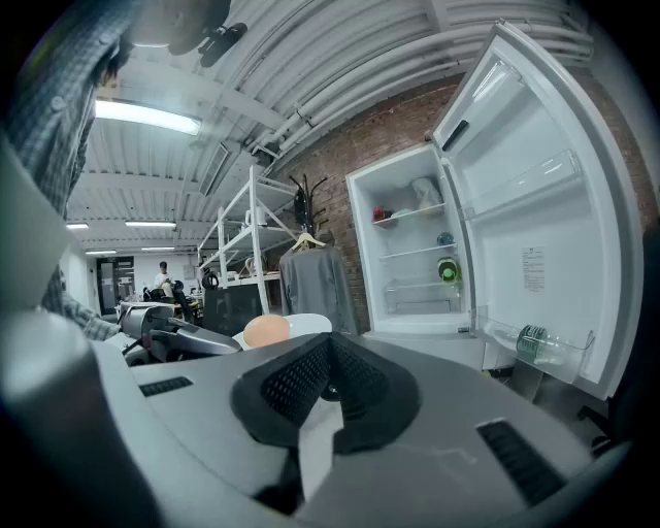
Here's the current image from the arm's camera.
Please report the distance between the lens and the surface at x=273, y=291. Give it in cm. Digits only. 217.7
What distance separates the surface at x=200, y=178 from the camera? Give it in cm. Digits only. 213.7
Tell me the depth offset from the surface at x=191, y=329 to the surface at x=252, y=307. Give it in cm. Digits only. 101.4
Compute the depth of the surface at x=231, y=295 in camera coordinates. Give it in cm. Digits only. 119.5
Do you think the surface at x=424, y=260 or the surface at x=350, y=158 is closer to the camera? surface at x=424, y=260
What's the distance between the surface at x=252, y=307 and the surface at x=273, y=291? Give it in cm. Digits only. 104.2
